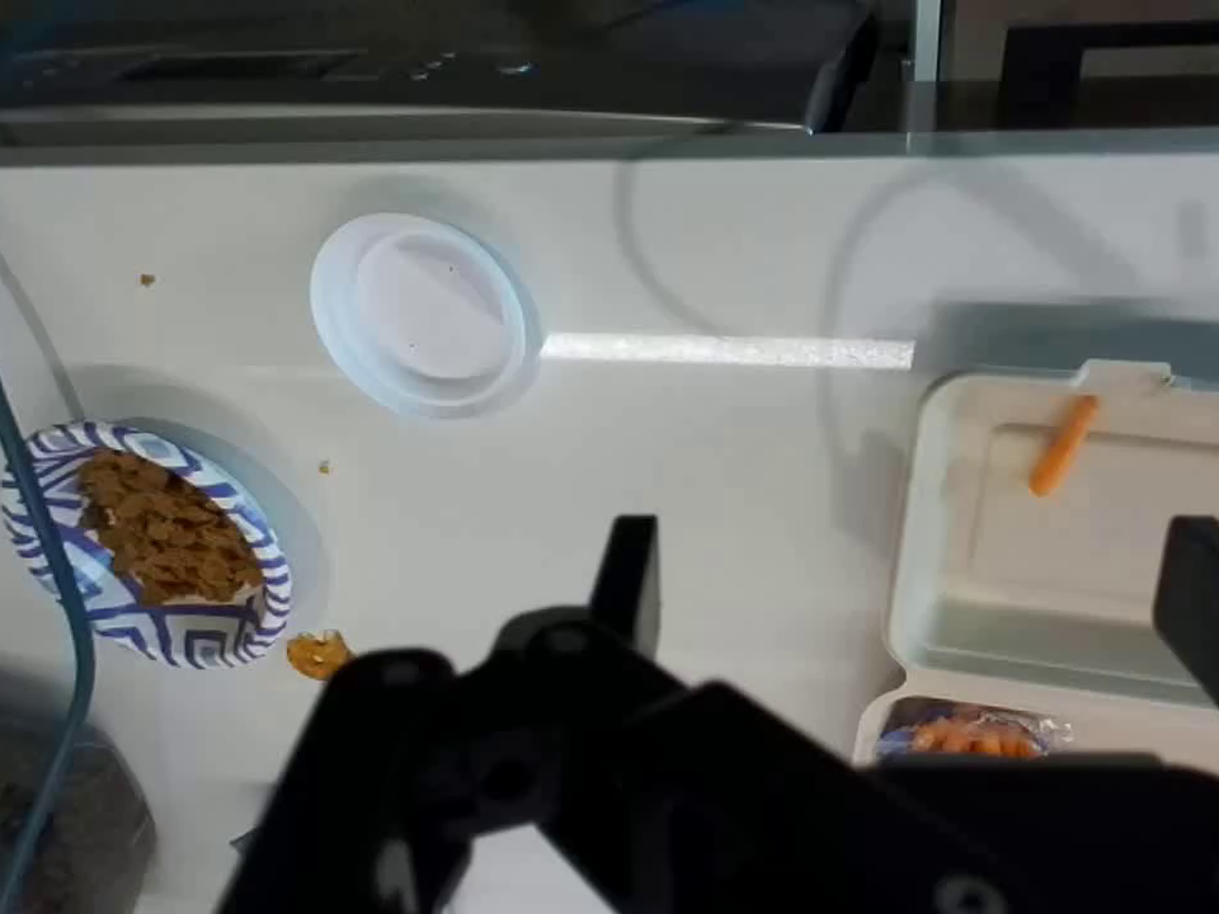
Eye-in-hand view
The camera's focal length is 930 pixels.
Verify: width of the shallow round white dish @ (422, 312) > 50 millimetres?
Yes.
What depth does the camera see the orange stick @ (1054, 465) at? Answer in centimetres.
It's about 37.9 centimetres away.
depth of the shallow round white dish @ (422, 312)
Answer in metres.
Maybe 0.412 metres.
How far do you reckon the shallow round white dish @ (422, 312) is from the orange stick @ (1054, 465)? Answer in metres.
Straight line: 0.278 metres.
